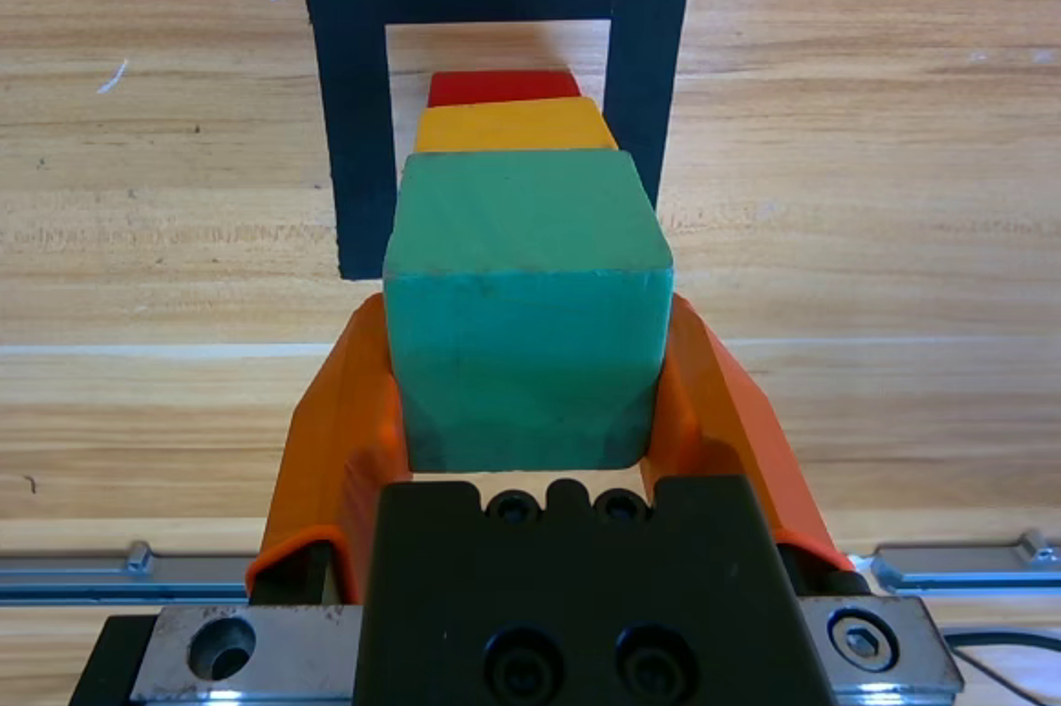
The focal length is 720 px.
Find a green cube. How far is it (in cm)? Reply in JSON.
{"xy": [525, 273], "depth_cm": 9.8}
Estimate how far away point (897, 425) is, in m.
0.278
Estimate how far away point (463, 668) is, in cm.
6.1
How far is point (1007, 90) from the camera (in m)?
0.209
